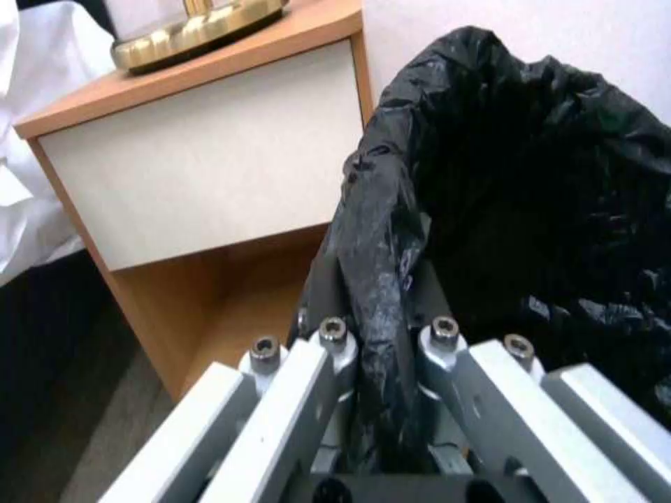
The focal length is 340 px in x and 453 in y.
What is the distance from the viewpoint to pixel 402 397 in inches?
3.48

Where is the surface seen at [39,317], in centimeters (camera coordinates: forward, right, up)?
(46.0, -40.4, -7.1)

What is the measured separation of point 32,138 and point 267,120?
0.274 metres

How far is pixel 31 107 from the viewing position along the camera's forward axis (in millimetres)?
471

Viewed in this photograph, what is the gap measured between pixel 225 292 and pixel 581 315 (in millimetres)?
660

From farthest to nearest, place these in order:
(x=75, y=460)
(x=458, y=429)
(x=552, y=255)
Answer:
(x=75, y=460), (x=552, y=255), (x=458, y=429)

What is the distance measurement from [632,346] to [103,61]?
804mm

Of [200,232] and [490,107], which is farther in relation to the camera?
[200,232]

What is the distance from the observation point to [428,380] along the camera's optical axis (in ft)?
0.301

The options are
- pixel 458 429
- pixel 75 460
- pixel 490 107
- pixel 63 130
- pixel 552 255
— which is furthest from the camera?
pixel 75 460

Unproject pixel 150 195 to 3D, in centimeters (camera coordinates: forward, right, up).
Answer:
(40.7, -22.0, 4.8)

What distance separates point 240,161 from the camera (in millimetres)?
379

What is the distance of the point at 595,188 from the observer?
0.606 ft

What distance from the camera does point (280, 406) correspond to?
71 millimetres

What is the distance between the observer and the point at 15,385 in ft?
1.392

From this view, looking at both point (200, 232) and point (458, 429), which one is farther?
point (200, 232)

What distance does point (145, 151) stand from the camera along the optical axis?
1.246 ft

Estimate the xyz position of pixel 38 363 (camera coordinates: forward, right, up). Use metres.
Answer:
(0.456, -0.402, -0.118)

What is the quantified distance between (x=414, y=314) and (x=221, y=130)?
1.044 ft

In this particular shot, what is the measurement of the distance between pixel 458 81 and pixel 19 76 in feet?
1.968

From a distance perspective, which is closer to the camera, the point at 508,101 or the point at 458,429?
the point at 458,429

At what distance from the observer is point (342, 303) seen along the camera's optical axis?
106 millimetres

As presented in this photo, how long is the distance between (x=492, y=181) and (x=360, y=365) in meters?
0.136
